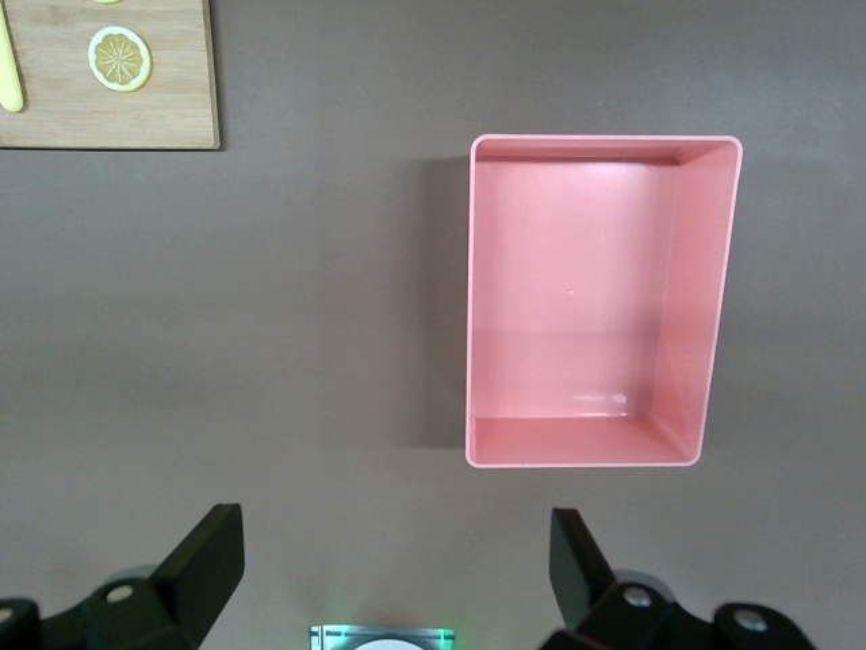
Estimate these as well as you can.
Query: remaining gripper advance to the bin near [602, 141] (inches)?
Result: roughly 13.1 in
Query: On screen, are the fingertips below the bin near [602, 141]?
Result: yes
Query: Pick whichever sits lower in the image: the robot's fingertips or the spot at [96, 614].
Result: the spot at [96, 614]
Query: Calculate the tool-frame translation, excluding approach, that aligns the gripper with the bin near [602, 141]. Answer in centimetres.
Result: right 16.5 cm, up 19.1 cm
